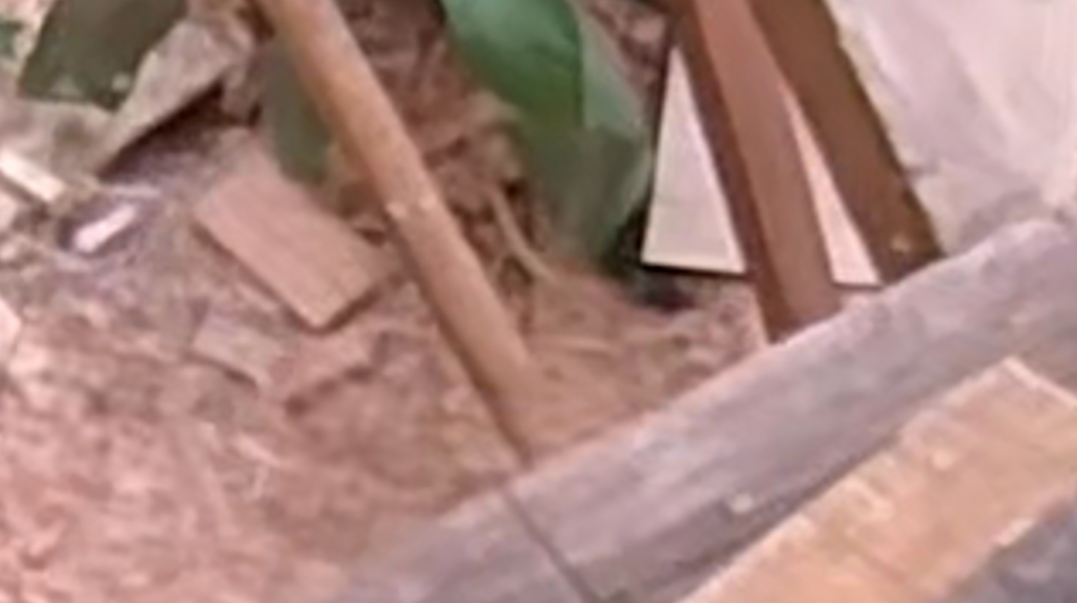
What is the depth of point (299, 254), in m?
1.586
